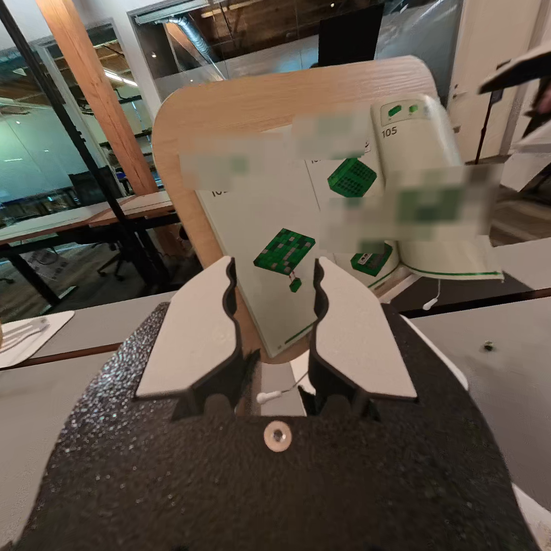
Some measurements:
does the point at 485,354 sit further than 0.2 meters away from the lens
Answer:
Yes
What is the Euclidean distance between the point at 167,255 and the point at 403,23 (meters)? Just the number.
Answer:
3.93
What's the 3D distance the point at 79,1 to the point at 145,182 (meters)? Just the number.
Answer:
2.19
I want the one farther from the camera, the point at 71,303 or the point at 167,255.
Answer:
point at 167,255
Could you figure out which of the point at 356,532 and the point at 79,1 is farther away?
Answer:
point at 79,1
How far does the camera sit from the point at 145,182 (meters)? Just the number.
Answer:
2.27
